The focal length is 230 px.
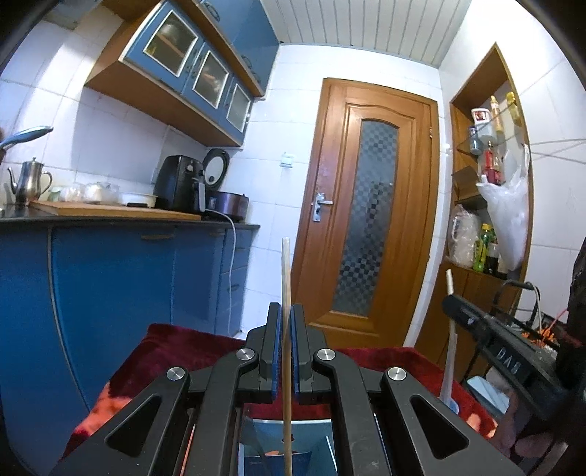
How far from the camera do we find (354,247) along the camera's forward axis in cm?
134.5

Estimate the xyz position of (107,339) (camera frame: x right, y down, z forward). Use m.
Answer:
(-0.508, 0.250, 0.446)

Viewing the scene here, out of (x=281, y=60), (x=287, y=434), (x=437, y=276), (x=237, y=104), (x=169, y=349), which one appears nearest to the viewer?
(x=287, y=434)

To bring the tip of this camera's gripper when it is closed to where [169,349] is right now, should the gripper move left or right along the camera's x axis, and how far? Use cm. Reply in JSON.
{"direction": "left", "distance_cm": 19.8}

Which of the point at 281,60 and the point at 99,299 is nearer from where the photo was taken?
the point at 99,299

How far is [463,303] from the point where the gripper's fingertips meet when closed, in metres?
0.14

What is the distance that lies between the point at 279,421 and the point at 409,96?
1.83 metres

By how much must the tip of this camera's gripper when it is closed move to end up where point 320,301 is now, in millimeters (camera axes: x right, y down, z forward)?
(206, 288, 1274)

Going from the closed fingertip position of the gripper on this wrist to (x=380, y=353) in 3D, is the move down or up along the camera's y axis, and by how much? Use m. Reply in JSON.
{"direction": "down", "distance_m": 0.188}

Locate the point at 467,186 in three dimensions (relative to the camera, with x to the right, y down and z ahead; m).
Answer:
(0.982, -0.352, 0.913)

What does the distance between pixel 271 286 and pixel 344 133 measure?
1116mm

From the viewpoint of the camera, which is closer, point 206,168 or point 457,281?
point 457,281

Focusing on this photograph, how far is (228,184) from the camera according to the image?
1491mm

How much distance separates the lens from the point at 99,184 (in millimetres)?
604

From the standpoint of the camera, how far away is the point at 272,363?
0.07 meters

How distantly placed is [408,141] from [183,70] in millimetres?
1360

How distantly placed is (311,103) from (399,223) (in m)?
1.01

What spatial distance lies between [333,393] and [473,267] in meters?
1.24

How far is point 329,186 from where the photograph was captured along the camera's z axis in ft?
4.38

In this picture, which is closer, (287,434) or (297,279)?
(287,434)

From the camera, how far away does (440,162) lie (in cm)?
117.5

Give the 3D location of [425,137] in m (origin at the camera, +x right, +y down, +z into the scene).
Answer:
(0.923, -0.762, 1.177)

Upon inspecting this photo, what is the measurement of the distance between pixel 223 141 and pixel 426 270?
157.2 centimetres

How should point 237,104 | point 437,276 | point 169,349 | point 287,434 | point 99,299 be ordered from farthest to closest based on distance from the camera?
point 237,104, point 437,276, point 99,299, point 169,349, point 287,434

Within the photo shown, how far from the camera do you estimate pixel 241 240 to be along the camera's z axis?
4.313ft

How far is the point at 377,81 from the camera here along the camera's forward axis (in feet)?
3.97

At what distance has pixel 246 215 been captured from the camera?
1416mm
